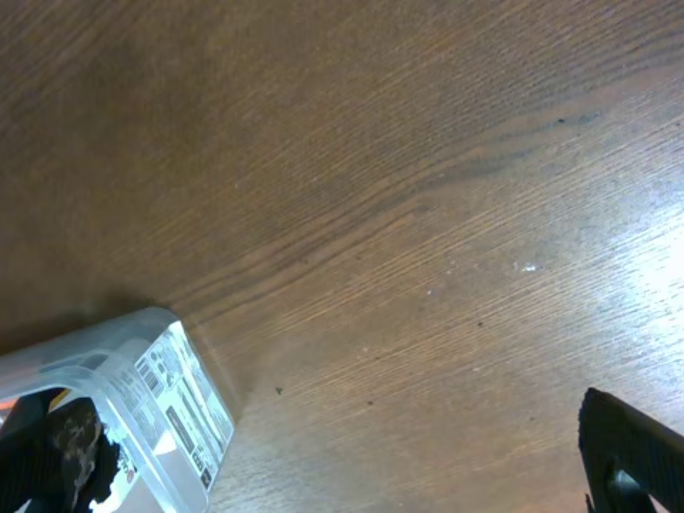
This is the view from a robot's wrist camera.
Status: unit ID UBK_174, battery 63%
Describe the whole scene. A brown wood-grain surface fills most of the view, with a bright reflection on the right and a few small specks. At the lower left is a clear plastic container with a printed white label, partly cut off by the frame. Dark gripper fingers show at the lower left and lower right edges.
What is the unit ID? UBK_174
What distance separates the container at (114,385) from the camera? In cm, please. The container at (114,385) sits about 22 centimeters away.
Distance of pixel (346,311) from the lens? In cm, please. The depth is 29 centimeters.
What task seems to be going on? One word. Grasping
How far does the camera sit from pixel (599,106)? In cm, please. I'd say 24 centimeters.
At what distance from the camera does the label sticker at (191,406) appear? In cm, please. It's roughly 26 centimeters from the lens.
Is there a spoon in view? No, there isn't one.
